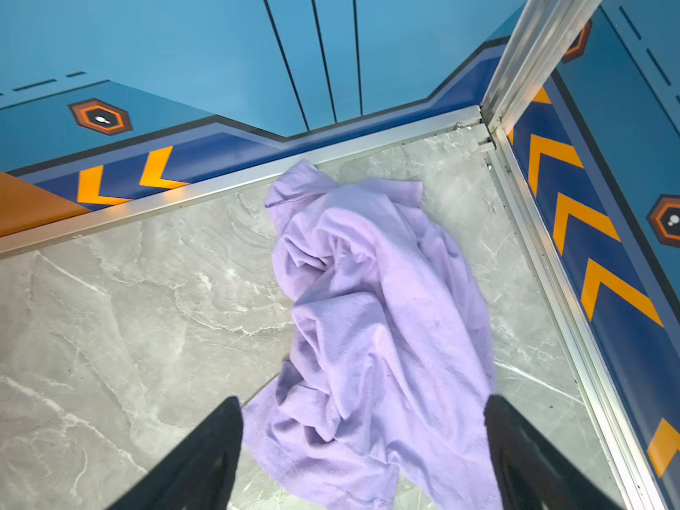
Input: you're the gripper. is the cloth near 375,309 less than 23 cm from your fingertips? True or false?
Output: true
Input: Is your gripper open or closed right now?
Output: Open
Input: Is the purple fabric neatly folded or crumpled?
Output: Crumpled
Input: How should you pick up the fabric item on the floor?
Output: Pinch a raised fold and lift gently
